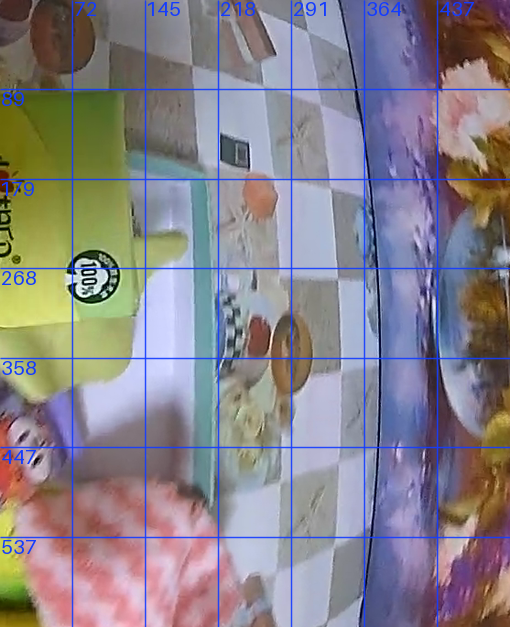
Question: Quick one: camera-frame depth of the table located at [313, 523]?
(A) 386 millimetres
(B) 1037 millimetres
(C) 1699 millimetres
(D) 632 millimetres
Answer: A

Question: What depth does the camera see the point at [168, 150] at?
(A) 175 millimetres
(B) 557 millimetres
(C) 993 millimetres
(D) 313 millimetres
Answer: D

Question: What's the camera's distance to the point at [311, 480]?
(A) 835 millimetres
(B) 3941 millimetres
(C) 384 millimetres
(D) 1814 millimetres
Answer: C

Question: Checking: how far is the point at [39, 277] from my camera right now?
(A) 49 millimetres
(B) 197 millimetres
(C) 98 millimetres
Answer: C

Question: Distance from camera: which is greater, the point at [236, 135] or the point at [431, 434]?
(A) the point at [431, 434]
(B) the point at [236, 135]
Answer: A

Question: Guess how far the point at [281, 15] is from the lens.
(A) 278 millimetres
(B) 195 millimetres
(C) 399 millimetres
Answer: C

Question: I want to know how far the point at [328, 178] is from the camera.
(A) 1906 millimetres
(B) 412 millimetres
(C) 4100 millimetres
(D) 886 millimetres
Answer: B

